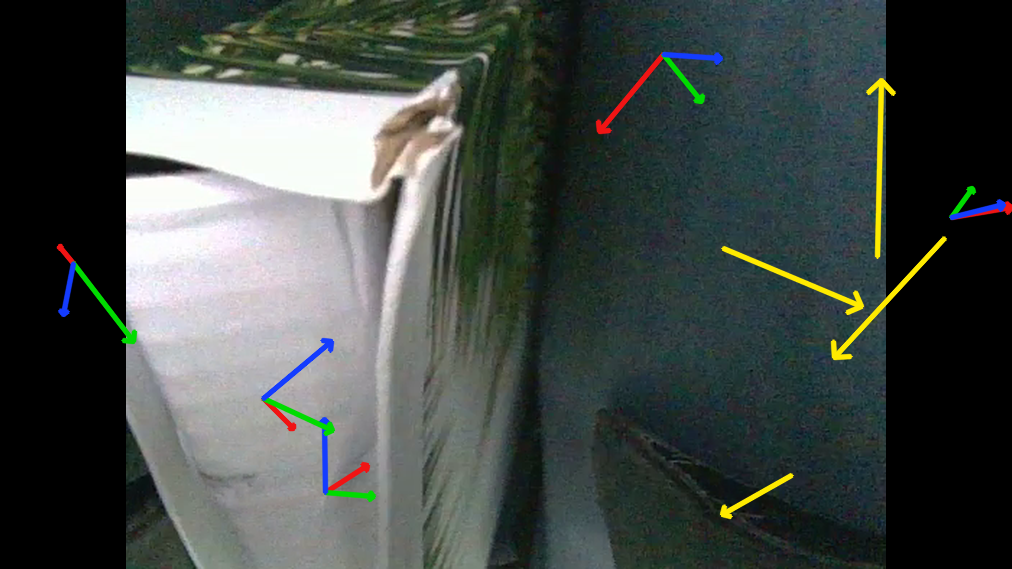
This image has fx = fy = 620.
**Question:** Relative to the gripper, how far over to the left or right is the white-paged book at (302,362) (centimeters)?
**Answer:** left by 1.4 centimeters

